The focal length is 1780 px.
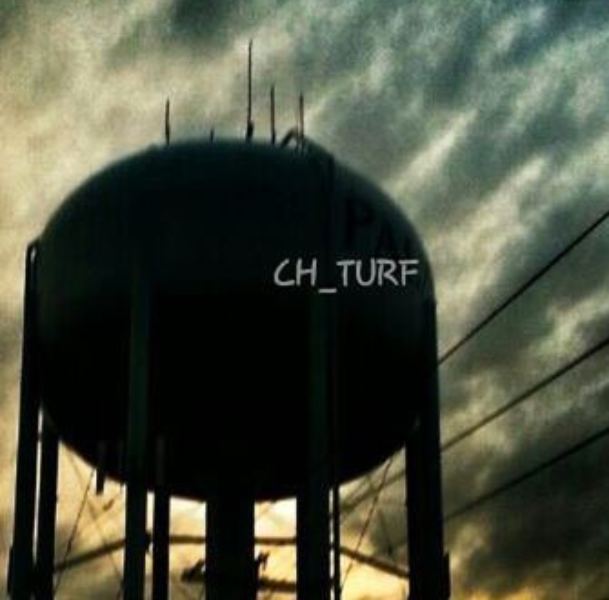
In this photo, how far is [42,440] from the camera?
62.3ft

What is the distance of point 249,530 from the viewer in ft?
63.3

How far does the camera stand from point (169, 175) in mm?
18358

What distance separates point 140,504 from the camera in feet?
54.6

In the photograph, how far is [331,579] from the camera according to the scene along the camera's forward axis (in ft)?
55.5

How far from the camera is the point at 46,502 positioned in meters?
18.4

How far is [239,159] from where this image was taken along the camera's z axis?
18.6 meters

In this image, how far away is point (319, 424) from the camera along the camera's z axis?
17.2 metres

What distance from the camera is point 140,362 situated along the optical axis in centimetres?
1710
